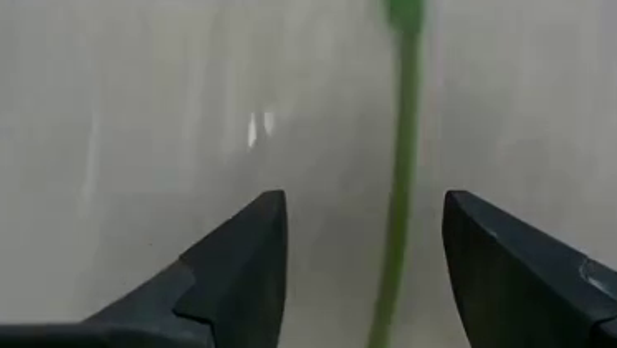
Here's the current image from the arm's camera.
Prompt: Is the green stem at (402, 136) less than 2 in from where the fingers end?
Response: yes

